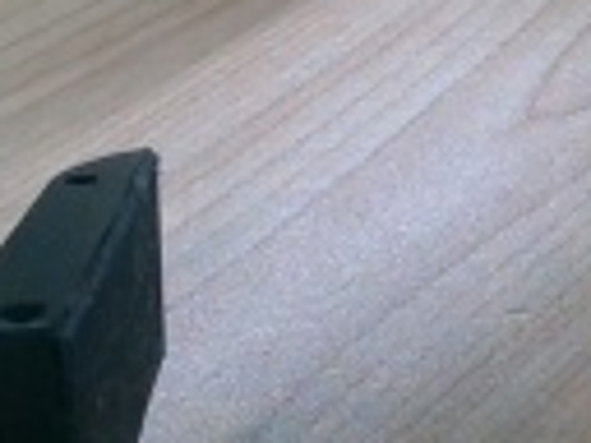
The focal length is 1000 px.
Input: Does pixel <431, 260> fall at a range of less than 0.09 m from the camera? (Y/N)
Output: N
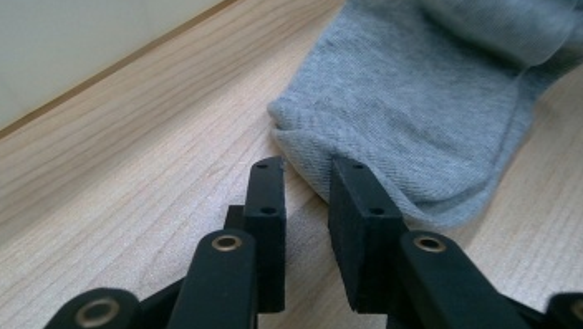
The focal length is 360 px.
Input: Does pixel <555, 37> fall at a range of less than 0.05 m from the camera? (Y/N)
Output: N
